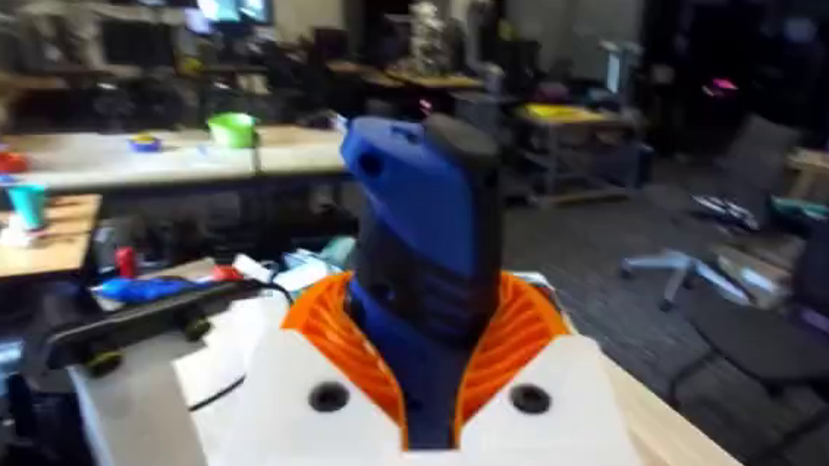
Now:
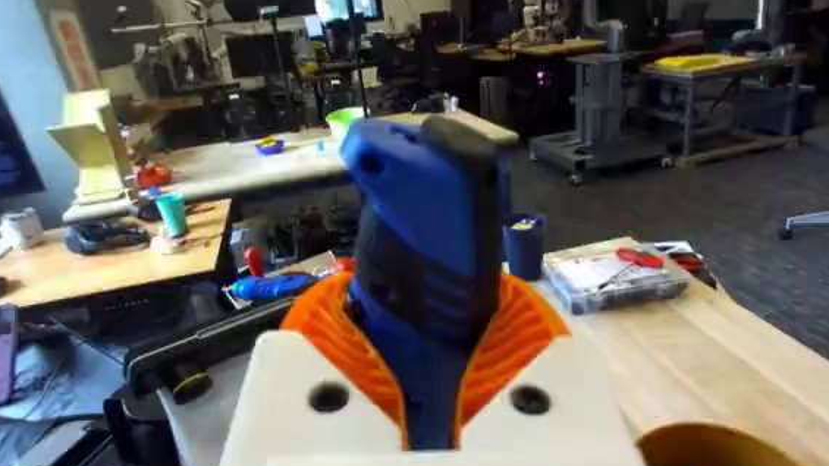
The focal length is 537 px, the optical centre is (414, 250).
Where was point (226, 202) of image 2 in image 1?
[96, 198]
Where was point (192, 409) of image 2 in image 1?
[104, 384]
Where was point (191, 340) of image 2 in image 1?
[106, 324]
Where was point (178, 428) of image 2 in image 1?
[87, 401]
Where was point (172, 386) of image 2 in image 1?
[85, 362]
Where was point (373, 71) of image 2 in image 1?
[261, 78]
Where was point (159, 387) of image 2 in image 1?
[70, 364]
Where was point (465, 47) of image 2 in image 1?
[355, 67]
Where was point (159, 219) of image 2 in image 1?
[10, 209]
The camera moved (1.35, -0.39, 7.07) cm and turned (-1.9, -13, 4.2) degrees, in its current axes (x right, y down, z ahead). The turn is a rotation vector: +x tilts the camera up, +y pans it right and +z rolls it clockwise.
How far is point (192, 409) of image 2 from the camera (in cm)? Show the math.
Same point in image 1: (104, 384)
Lens distortion: small
Without the rotation = (104, 384) rotated by (1.9, 13, -4.2) degrees = (260, 370)
Disparity in x = 260 - 192 = 68 px
Pixels from centre = 260 - 414 = -154 px
Depth = (focal length * move right - pixels from centre * move ahead) / disparity = (537 * 1.35 - (-154) * 7.07) / 68 = (724.95 - (-1088.78)) / 68 = 1813.73 / 68 = 26.7 cm
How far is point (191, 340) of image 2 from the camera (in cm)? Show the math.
Same point in image 1: (106, 324)
Lens distortion: small
Without the rotation = (106, 324) rotated by (1.9, 13, -4.2) degrees = (257, 316)
Disparity in x = 257 - 191 = 66 px
Pixels from centre = 257 - 414 = -157 px
Depth = (focal length * move right - pixels from centre * move ahead) / disparity = (537 * 1.35 - (-157) * 7.07) / 66 = (724.95 - (-1109.99)) / 66 = 1834.94 / 66 = 27.8 cm
